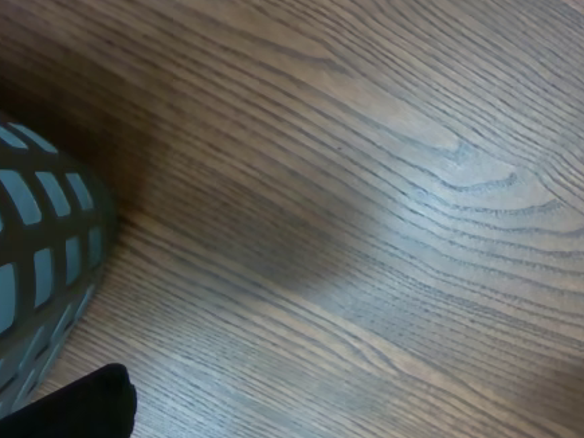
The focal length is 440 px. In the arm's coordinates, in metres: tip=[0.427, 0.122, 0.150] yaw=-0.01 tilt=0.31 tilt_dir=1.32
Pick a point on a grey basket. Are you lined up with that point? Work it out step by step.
Grey basket: pixel (15, 208)
Where the gripper would land: (323, 252)
Offset right in the image: about -0.096 m
Offset up in the image: about 0.034 m
Image right, in the arm's axes = (cos(yaw), sin(yaw)) = (cos(-0.01), sin(-0.01)) = (1.000, -0.010)
Image up, in the arm's axes = (-sin(yaw), cos(yaw)) = (0.010, 1.000)
Move = offset right * image right + offset up * image up = -0.096 * (1.000, -0.010) + 0.034 * (0.010, 1.000) = (-0.096, 0.035) m
Goal = tip + move = (0.427, 0.122) + (-0.096, 0.035) = (0.331, 0.157) m
Length of the move = sqrt((-0.096)^2 + 0.035^2) = 0.102 m
Lined up (within 0.02 m)? 0.102 >= 0.02, so no
